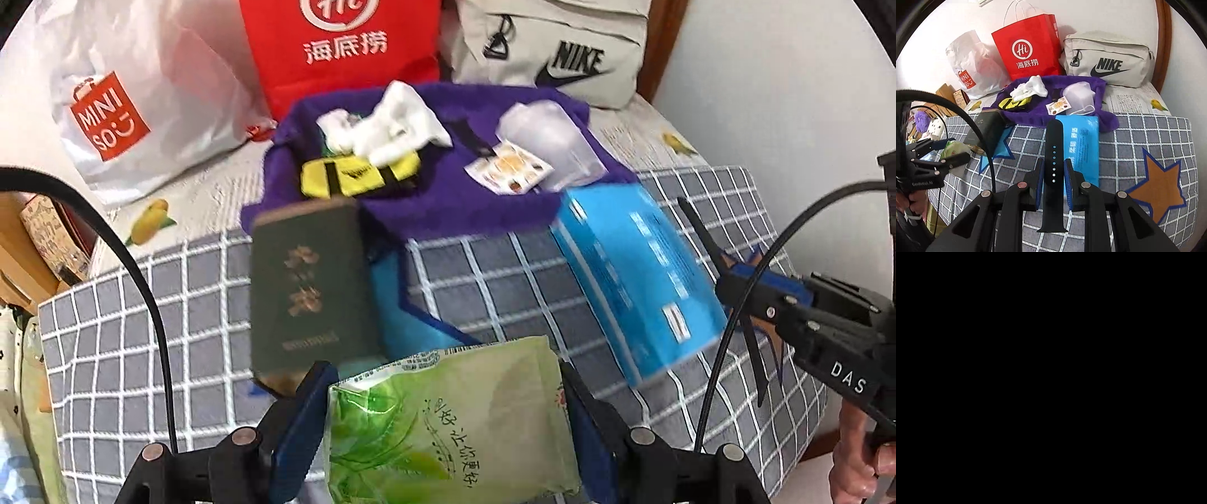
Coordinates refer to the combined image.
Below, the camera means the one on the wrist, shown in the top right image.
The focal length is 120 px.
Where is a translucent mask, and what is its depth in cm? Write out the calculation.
Location: (1080, 95)
Opposite edges: (1067, 101), (1095, 96)
Size in pixels = sqrt((1095 - 1067)^2 + (101 - 96)^2) = 28 px
True size: about 7.5 cm
Depth = focal length * true size / size in pixels = 120 * 7.5 / 28 = 32.1 cm
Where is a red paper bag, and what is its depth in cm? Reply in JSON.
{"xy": [1028, 50], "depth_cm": 35.6}
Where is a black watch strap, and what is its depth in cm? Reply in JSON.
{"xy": [1054, 147], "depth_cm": 13.1}
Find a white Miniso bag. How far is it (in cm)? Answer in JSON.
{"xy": [973, 66], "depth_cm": 34.4}
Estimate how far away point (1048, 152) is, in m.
0.127
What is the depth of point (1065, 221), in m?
0.166
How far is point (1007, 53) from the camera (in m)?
0.377
